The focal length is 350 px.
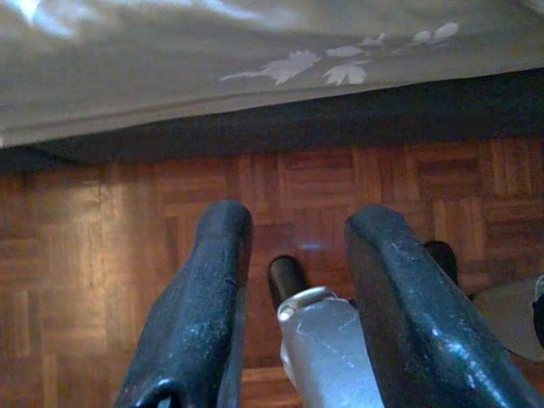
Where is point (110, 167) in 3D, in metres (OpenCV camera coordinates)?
(-0.325, -0.072, 0.670)

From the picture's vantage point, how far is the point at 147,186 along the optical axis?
66.9 centimetres

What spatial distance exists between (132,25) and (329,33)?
0.496 feet

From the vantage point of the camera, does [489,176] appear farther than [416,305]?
Yes

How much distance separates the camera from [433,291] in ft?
0.205

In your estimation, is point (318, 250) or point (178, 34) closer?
point (178, 34)

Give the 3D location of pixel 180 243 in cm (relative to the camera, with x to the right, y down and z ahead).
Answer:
(-18.4, 7.6, 66.6)

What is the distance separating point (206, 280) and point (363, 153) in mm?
643

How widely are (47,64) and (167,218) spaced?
16.50 inches

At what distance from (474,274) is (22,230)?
0.898m

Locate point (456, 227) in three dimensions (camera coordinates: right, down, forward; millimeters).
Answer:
(360, 45, 674)

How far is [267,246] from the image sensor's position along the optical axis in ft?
2.194

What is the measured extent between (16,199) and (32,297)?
19.6cm

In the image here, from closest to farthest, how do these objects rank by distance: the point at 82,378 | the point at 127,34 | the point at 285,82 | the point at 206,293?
the point at 206,293, the point at 127,34, the point at 285,82, the point at 82,378

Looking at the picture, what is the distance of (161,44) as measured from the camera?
0.268 m

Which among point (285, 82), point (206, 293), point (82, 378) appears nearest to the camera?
point (206, 293)

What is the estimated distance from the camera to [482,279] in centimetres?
67.0

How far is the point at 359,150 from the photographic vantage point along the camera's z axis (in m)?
0.668

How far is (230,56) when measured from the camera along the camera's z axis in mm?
288

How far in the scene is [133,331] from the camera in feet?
2.163

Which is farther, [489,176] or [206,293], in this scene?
[489,176]

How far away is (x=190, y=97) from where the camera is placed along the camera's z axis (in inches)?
13.66

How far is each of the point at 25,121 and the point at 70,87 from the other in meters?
0.102
